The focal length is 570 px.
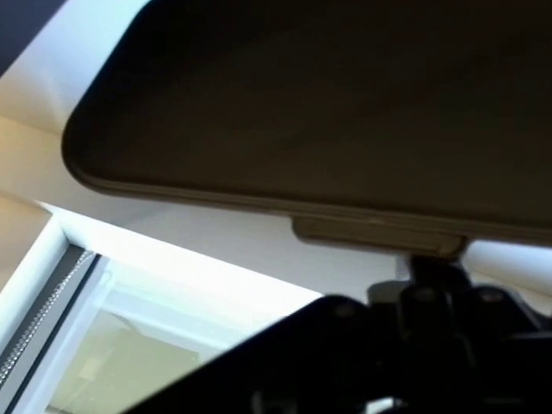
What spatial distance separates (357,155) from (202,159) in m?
0.049

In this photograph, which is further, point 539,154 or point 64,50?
point 64,50

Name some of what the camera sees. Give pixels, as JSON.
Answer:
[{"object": "window", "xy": [128, 366]}]

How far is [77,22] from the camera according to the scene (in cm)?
58.6

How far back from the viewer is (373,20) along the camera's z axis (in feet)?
0.651

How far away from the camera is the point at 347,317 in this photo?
0.117 metres

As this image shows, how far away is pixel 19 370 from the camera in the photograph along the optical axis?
2.403 feet

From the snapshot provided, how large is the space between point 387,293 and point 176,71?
0.377 ft

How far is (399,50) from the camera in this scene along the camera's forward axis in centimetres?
18.8

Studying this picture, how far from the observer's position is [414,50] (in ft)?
0.611

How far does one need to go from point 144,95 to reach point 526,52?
12.8 centimetres

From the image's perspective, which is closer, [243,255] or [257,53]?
[257,53]

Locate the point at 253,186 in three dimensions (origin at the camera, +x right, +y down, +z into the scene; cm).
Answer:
(-0.6, -0.6, 17.1)

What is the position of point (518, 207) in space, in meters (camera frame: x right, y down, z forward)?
(0.064, 0.000, 0.146)

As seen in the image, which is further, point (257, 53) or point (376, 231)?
point (257, 53)

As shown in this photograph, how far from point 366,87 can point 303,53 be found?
2.9 centimetres

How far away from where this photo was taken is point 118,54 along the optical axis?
218 millimetres

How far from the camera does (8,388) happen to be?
2.350 ft
